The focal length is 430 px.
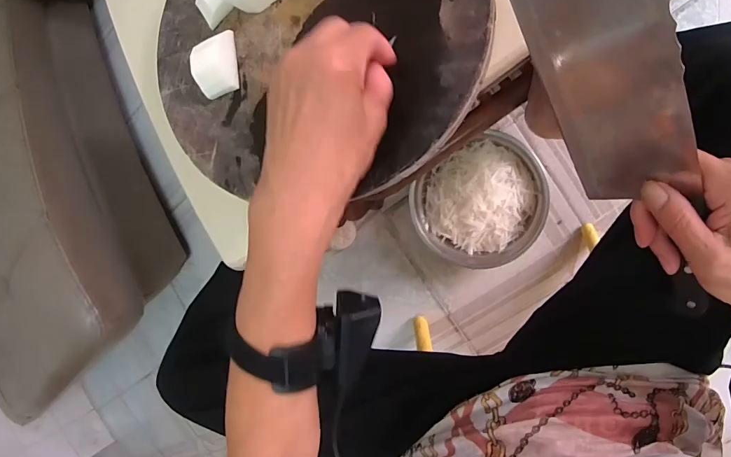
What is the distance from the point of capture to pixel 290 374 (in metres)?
0.257

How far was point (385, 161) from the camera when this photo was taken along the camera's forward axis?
301mm

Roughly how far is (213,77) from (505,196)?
0.532 meters

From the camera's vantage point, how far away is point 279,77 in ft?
0.747

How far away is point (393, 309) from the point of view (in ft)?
2.866

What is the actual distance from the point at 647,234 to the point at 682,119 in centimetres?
8.1

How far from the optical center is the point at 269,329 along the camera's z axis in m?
0.246

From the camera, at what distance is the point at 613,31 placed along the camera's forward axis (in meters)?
0.161

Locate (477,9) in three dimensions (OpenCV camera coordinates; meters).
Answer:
(0.074, -0.150, 0.260)

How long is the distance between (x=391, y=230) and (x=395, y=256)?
2.09 inches

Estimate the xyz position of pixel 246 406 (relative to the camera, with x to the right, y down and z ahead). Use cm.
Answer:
(-8.2, 11.9, 26.4)

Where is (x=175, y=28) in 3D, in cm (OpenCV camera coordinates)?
(-18.9, -18.5, 35.4)

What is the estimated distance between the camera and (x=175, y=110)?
0.362 metres

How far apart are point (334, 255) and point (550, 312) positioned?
54.2cm

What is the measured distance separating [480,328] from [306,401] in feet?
2.051

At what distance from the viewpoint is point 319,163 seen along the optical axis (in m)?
0.227

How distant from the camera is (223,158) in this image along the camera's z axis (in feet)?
1.146
